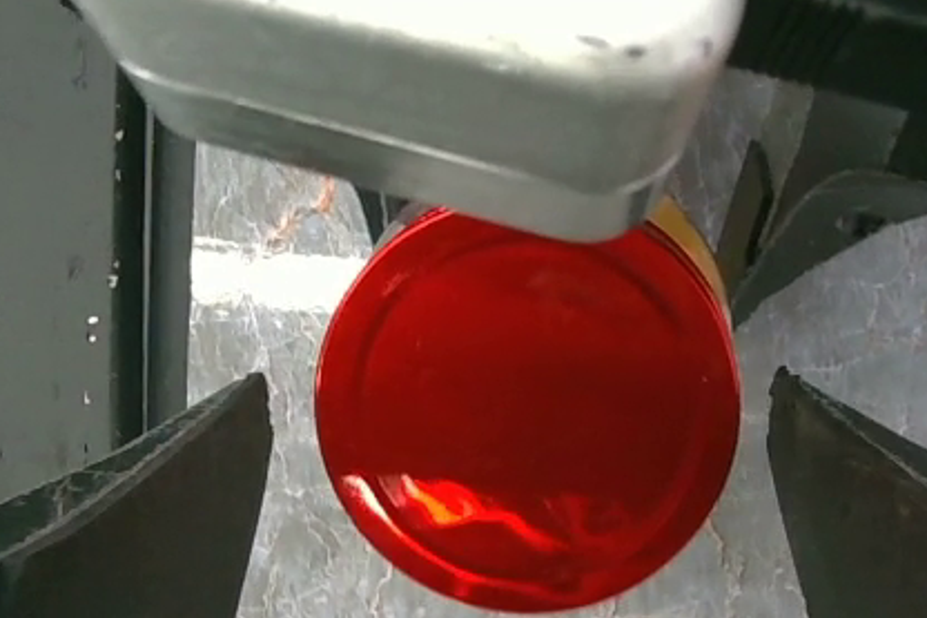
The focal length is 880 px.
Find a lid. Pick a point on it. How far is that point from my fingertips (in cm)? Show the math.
Where the fingertips would meet: pixel (519, 408), depth ≈ 14.9 cm
Lid: pixel (527, 409), depth ≈ 12.8 cm
Forward = object depth - fingertip depth = 12.8 - 14.9 = -2.1 cm
Right of the fingertips ≈ 0.1 cm
Down from the fingertips ≈ -0.3 cm
Distance = √(forward² + right² + down²) = √((-2.1)² + 0.1² + (-0.3)²) = 2.1 cm
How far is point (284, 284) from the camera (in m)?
0.263
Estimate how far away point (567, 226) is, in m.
0.064
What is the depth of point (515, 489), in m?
0.130
